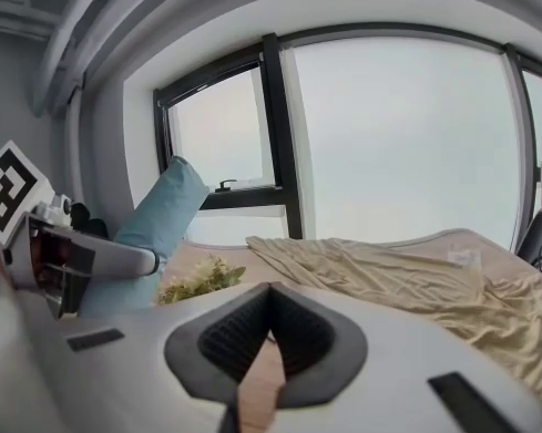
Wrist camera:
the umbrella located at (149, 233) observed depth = 14.4 centimeters.
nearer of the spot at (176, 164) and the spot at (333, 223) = The spot at (176, 164).
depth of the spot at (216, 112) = 91.9 centimeters.
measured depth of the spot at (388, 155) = 72.3 centimeters.
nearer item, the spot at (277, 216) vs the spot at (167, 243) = The spot at (167, 243).
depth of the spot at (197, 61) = 73.7 centimeters.
